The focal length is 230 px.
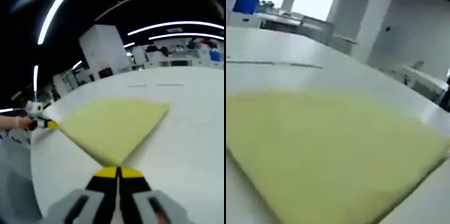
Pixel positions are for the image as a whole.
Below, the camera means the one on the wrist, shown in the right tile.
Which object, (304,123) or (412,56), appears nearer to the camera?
(304,123)

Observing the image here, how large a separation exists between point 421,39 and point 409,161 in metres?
5.367

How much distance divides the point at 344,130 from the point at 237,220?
18.8cm

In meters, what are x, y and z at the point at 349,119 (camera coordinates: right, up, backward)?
(0.017, -0.011, -0.330)

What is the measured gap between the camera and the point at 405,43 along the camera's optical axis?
5198 millimetres

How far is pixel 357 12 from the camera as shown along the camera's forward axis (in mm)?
4426

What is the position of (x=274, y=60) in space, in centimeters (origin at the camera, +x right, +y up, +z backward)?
(-14.8, 12.8, -52.3)

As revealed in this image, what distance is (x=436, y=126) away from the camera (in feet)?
1.755

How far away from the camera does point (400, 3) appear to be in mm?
5156

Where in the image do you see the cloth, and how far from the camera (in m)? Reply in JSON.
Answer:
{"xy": [326, 158], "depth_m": 0.218}

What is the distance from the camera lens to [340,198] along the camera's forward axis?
0.570 feet

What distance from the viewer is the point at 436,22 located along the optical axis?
471.5cm

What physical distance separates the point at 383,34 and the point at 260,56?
548.9 cm

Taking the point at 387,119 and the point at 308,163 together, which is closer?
the point at 308,163

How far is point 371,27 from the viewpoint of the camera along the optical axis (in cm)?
467.9

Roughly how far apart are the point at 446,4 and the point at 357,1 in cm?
212.8

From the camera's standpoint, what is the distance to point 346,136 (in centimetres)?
27.5

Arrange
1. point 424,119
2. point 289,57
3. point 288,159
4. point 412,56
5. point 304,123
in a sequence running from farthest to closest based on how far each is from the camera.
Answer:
1. point 412,56
2. point 289,57
3. point 424,119
4. point 304,123
5. point 288,159
